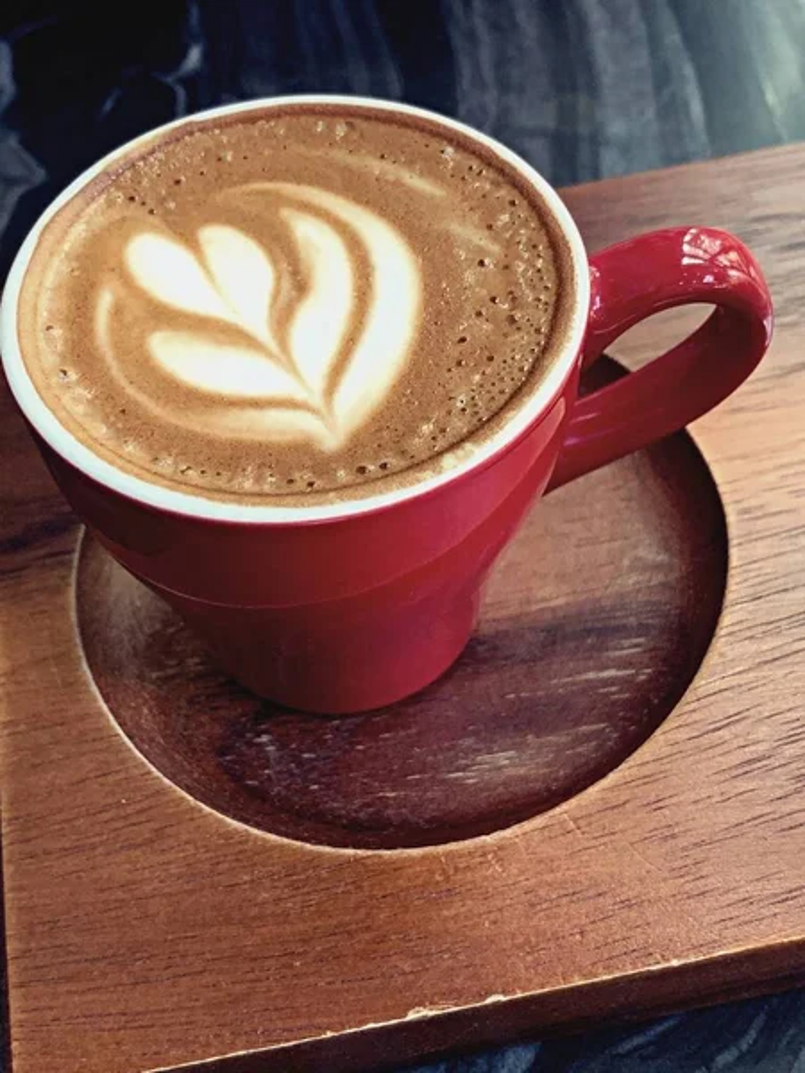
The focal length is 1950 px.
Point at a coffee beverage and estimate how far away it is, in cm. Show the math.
Position in the image: (297, 301)
Edges: (18, 333), (571, 279)
Size in the image = sqrt((571 - 18)^2 + (333 - 279)^2) = 556 px
Actual size ≈ 8.4 cm
Distance from the camera = focal length * actual size / size in the image = 1950 * 8.4 / 556 = 29.5 cm
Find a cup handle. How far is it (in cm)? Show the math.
Position in the image: (682, 365)
Edges: (551, 489), (730, 235)
Size in the image = sqrt((730 - 551)^2 + (489 - 235)^2) = 311 px
Actual size ≈ 4.8 cm
Distance from the camera = focal length * actual size / size in the image = 1950 * 4.8 / 311 = 30.1 cm
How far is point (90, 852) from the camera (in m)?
0.29
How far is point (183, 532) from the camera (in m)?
0.27
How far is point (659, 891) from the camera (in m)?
0.29
